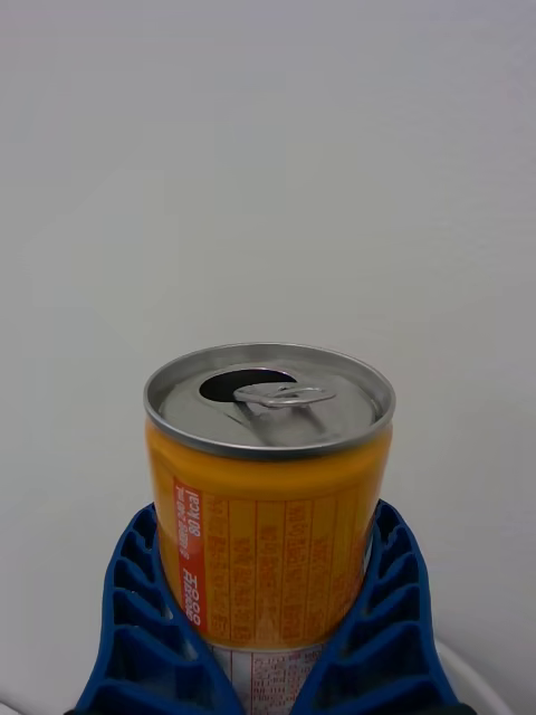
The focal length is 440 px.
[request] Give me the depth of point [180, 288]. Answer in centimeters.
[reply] 26.0 cm
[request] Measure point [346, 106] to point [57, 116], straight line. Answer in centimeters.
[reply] 18.0 cm
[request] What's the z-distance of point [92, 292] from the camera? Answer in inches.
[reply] 11.1 in
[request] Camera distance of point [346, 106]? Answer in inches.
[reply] 8.4 in
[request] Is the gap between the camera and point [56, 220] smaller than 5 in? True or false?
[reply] False
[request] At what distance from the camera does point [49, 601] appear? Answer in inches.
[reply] 14.7 in
